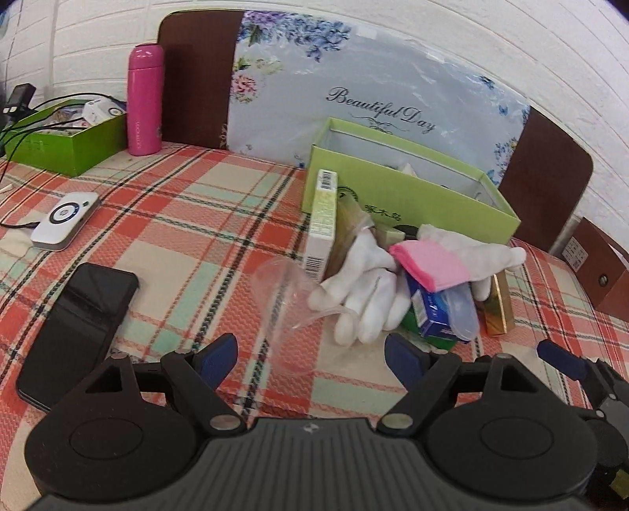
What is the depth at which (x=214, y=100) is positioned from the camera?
0.420 m

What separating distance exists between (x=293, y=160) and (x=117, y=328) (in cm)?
38.7

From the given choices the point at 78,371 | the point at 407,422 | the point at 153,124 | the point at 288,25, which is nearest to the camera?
the point at 407,422

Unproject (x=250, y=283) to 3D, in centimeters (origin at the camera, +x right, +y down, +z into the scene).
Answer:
(-5.4, 1.6, 26.2)

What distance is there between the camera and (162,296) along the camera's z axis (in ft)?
0.755

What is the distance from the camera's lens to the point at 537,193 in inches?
16.51

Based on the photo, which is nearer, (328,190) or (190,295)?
(190,295)

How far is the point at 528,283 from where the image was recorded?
37.0 centimetres

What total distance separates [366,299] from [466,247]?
123 mm

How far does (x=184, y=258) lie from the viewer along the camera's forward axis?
266mm

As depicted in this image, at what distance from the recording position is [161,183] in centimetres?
34.9

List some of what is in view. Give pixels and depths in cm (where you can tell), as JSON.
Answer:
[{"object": "black phone", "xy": [79, 330], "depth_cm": 17.3}, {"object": "lime green box", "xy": [413, 197], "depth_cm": 31.6}, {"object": "white charger", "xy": [65, 220], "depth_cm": 23.8}, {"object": "clear plastic bag", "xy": [287, 299]}]

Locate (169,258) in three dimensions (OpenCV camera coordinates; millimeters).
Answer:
(-137, -7, 261)

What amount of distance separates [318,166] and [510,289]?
31.5 centimetres

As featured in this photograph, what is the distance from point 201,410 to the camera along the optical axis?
6.3 centimetres

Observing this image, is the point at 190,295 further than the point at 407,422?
Yes

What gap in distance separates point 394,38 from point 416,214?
276 millimetres

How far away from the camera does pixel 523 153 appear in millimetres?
384
